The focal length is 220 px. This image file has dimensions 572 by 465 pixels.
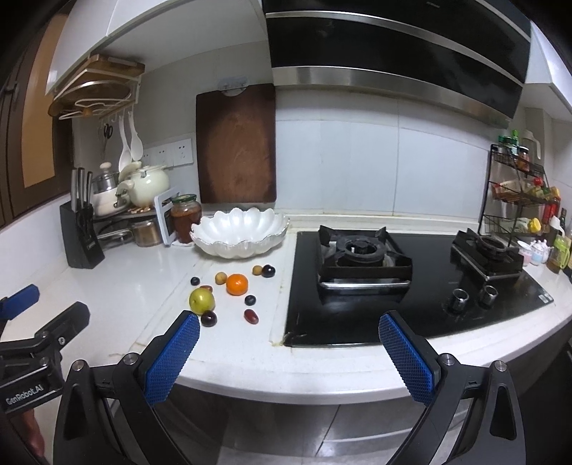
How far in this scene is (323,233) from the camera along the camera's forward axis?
22.25 inches

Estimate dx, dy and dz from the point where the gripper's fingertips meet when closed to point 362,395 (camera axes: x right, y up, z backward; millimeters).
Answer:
(97, -162, -104)

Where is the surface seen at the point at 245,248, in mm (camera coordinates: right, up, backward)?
(-101, -5, -505)

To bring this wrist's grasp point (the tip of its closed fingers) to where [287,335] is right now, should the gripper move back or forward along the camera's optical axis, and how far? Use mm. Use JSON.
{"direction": "forward", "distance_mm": 192}

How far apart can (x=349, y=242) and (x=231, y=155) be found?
45.0 centimetres

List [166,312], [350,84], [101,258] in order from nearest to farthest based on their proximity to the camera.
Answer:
[166,312] → [350,84] → [101,258]

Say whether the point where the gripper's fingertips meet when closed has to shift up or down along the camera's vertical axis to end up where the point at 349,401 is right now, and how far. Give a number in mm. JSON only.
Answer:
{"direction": "down", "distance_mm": 174}

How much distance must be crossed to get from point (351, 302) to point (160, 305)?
38.2 cm

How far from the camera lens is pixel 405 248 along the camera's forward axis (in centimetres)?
57.8

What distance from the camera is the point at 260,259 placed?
0.555 metres

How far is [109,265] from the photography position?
0.531 metres

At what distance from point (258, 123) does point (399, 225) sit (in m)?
0.579

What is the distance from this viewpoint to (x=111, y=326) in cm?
31.5

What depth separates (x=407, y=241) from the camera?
2.026 ft

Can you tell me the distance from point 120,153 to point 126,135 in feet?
0.265

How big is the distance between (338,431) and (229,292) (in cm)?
39.6

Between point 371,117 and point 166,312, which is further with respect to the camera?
point 371,117

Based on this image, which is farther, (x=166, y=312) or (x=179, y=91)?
(x=179, y=91)

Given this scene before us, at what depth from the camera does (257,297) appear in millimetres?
421

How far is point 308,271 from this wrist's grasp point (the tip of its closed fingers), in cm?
36.7

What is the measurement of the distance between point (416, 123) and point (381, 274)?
1.792ft

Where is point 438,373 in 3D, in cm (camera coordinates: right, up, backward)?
(5.4, -4.6, -5.6)

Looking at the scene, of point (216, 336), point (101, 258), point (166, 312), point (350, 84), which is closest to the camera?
point (216, 336)

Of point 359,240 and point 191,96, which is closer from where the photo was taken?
point 359,240

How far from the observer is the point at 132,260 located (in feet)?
1.857

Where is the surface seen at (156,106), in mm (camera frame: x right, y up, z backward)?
(-494, 521, -592)

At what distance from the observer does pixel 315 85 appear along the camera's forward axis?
54.0 cm
